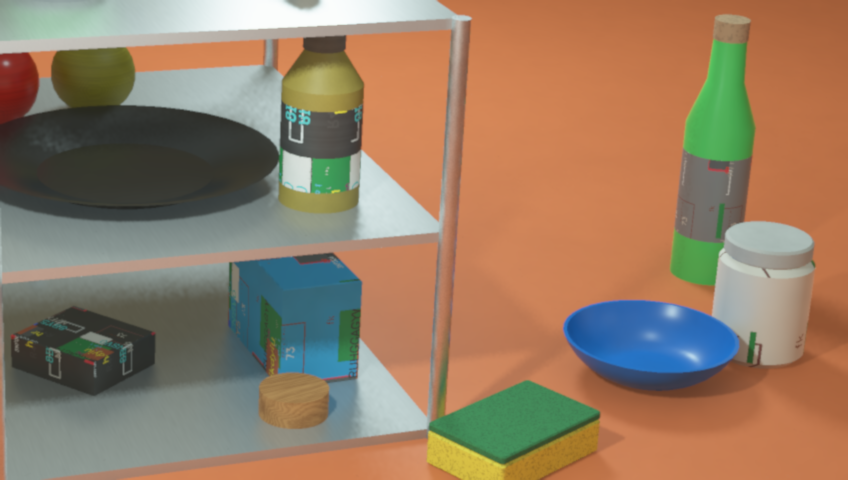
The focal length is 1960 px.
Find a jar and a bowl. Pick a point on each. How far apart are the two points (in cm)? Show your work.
Jar: pixel (765, 291), depth ≈ 152.2 cm
Bowl: pixel (650, 343), depth ≈ 156.9 cm
Offset in the image plane ≈ 9.4 cm
Depth offset = 156.9 - 152.2 = 4.7 cm
Total distance = √(offset in the image plane² + depth offset²) = √(9.4² + 4.7²) = 10.5 cm
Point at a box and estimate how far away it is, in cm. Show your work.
Pixel: (83, 350)
Edges: (21, 330), (142, 369)
Apparent size = √((142 - 21)² + (369 - 330)²) = 127 px
Real size ≈ 9.4 cm
Depth = focal length × real size / apparent size = 1960 × 9.4 / 127 = 145.1 cm
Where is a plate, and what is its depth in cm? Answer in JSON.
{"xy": [131, 156], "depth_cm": 144.9}
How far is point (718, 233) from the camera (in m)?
1.691
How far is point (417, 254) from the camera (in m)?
1.738
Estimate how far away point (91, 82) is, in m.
1.517
